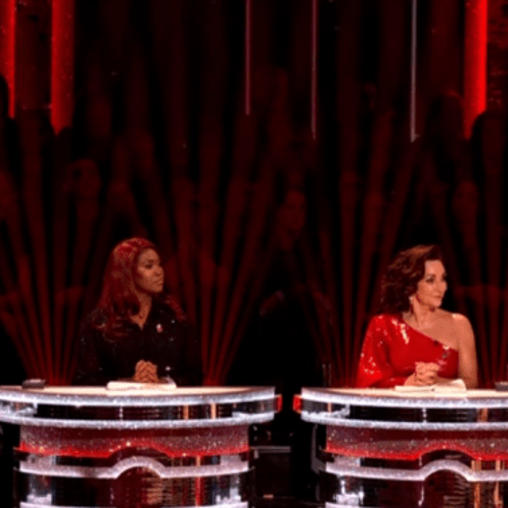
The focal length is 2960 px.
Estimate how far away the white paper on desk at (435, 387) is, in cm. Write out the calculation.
Opposite edges: (394, 389), (466, 386)
Actual size ≈ 30.9 cm
Size in the image = √((466 − 394)² + (389 − 386)²) = 72 px
Distance = focal length × actual size / size in the image = 2960 × 30.9 / 72 = 1270.3 cm
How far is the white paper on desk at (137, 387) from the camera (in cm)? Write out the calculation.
Opposite edges: (105, 386), (177, 386)
Actual size ≈ 30.4 cm
Size in the image = 177 − 105 = 72 px
Distance = focal length × actual size / size in the image = 2960 × 30.4 / 72 = 1249.8 cm
